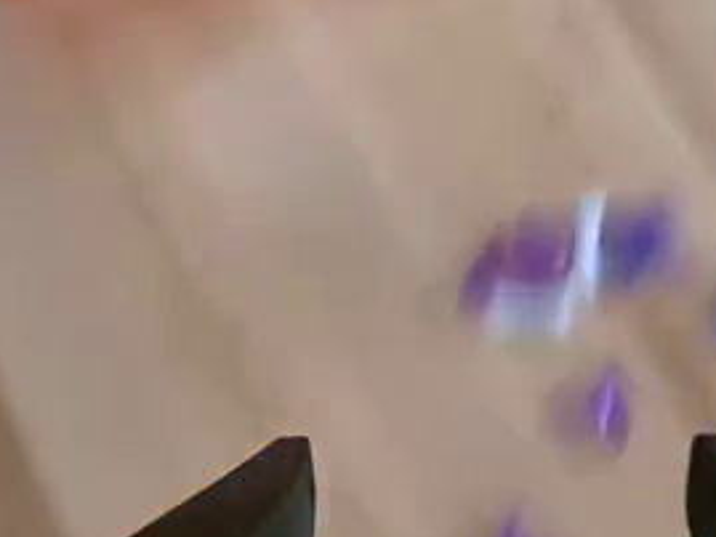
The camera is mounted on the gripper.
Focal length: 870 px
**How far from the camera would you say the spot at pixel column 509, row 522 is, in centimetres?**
~23.6 cm.

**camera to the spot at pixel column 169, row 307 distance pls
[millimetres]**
~271 mm.

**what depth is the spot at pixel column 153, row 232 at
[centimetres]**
~27.7 cm.

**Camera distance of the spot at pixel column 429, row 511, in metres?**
~0.242 m.

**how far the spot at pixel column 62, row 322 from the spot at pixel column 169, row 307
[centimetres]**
~3.6 cm.

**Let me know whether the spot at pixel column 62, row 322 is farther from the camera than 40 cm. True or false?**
False.

